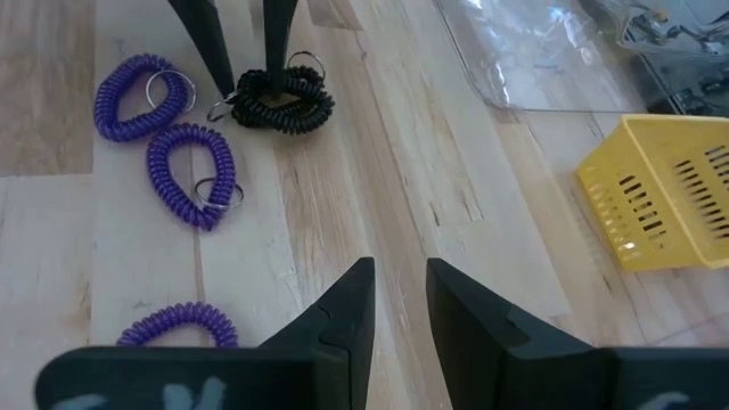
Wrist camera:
(1) Relative to the yellow tray at (654, 174), is the camera's pointing error a leftward one?
Solution: yes
(2) If the camera had to face the yellow tray at (654, 174) squarely, which way would it rotate, right or left?
Solution: right
